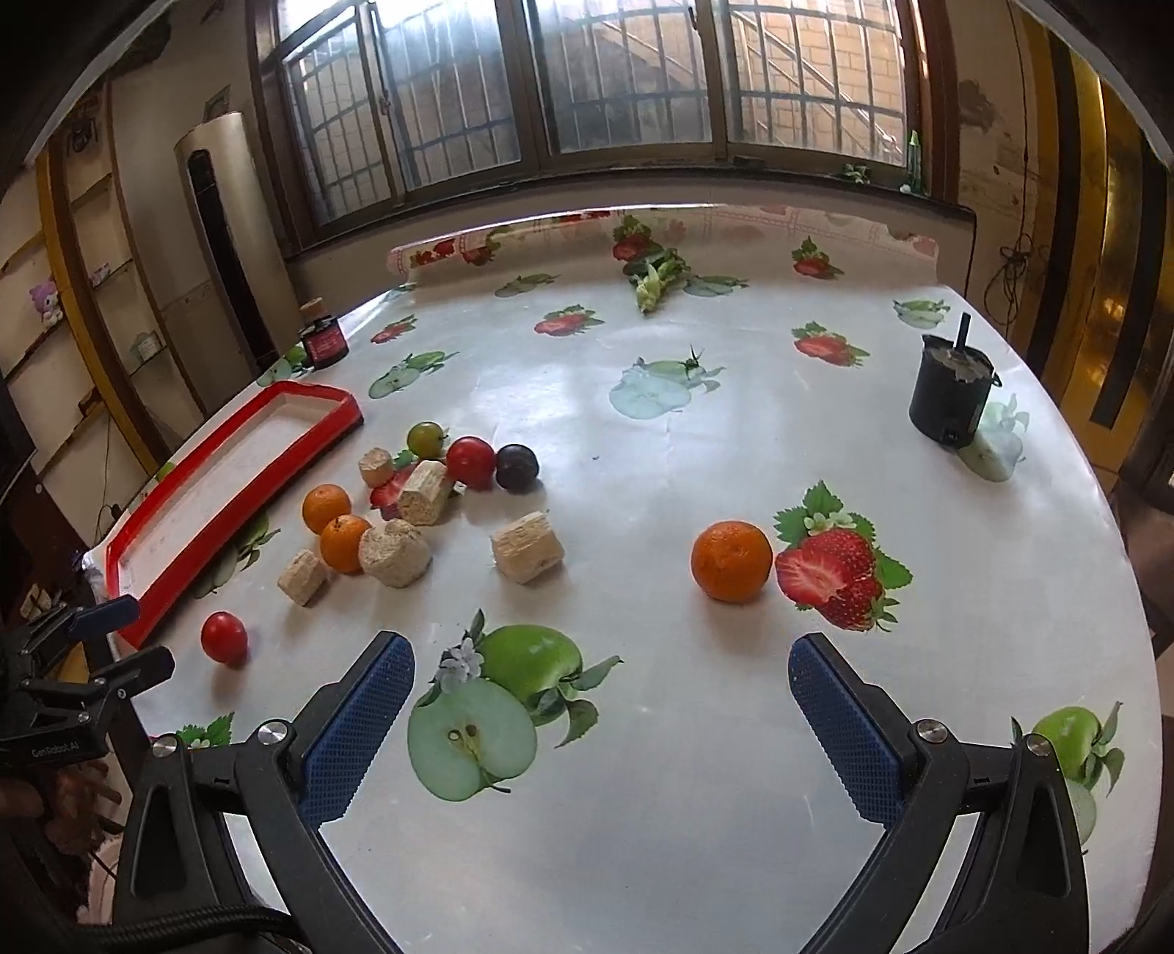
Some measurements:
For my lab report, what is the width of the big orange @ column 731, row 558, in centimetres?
3.6 centimetres
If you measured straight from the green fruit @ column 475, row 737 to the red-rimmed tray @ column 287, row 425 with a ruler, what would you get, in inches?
15.9 inches
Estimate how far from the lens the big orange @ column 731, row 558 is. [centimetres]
18.4 centimetres
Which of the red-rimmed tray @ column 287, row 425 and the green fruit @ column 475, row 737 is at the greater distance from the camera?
The red-rimmed tray
